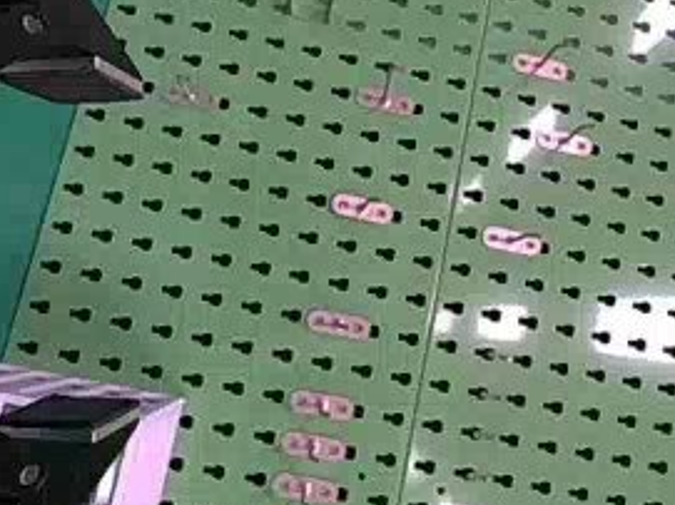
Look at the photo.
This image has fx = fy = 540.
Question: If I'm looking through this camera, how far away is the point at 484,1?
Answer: 0.73 meters.

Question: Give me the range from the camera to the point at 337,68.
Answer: 0.72 meters.

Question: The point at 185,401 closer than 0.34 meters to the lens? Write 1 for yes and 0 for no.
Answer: 0

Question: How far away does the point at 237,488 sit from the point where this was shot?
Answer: 0.66 meters.

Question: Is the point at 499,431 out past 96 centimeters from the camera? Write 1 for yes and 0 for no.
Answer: 0

